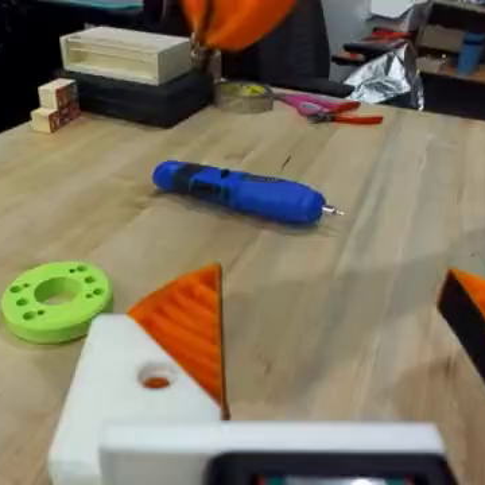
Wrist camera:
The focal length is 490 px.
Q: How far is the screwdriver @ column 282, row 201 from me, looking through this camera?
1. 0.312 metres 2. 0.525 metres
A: 2
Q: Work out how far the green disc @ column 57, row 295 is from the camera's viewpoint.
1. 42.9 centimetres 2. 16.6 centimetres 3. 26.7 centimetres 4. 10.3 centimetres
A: 1
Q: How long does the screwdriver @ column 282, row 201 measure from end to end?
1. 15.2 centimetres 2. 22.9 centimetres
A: 2
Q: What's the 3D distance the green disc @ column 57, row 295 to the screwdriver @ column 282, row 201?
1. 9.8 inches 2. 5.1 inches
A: 1
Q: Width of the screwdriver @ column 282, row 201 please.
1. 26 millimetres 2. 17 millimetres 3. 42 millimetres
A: 3
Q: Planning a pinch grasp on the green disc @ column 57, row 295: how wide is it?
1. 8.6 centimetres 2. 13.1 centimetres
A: 1
